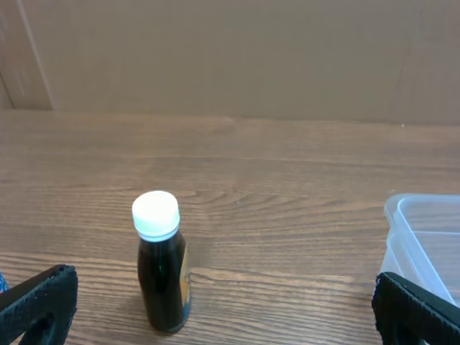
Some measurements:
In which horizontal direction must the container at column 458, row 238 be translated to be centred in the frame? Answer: Left.
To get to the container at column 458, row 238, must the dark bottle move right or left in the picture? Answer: Right.
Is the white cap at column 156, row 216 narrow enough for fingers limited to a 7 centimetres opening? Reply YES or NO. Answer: YES.
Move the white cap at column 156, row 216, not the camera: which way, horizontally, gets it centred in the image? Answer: Right.
